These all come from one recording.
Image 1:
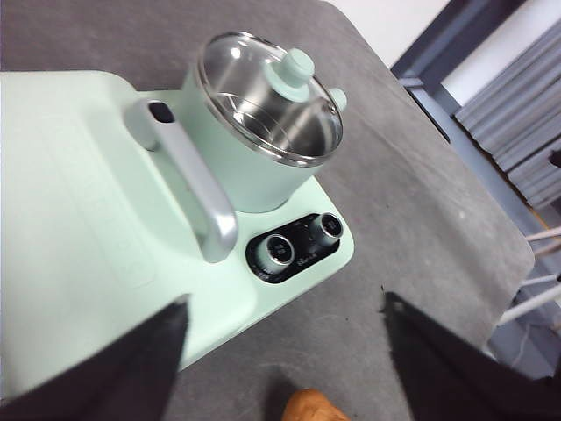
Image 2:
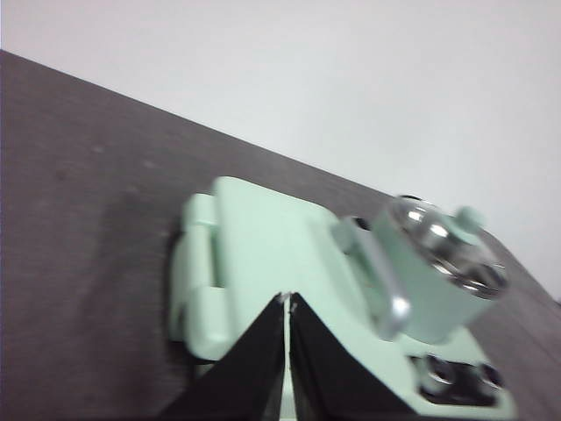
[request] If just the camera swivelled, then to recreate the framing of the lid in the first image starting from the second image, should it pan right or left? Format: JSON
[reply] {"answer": "right"}
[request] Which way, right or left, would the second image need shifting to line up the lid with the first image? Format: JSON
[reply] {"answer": "left"}
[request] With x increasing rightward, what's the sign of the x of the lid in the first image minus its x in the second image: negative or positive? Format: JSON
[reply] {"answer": "negative"}
